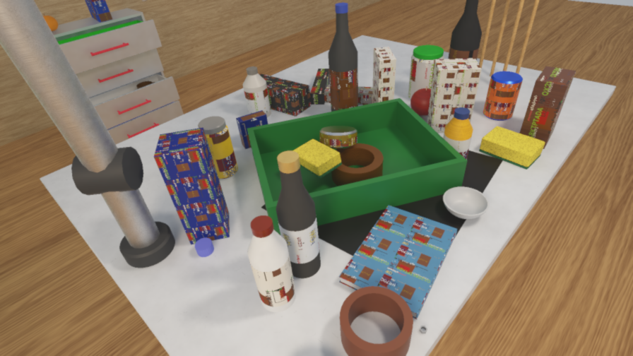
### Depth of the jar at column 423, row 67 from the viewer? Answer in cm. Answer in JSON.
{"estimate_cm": 101.2}

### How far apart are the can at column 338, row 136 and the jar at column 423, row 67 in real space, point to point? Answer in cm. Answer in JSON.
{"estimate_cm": 39.7}

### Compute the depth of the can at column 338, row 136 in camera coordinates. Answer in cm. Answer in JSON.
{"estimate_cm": 79.0}

